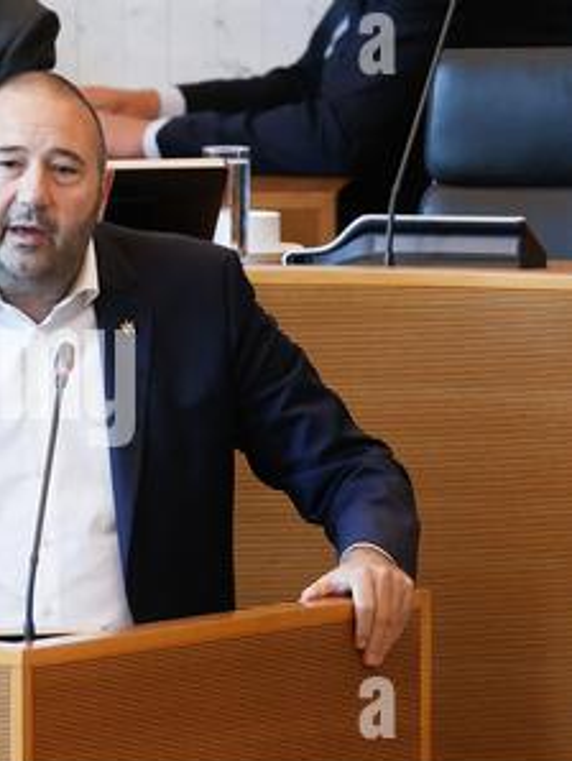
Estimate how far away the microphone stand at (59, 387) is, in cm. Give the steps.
Edges: (67, 342), (25, 641)
True size ≈ 29.6 cm
Apparent size = √((67 - 25)² + (641 - 342)²) = 302 px
Focal length ≈ 5680 px
Depth = focal length × true size / apparent size = 5680 × 29.6 / 302 = 556.7 cm
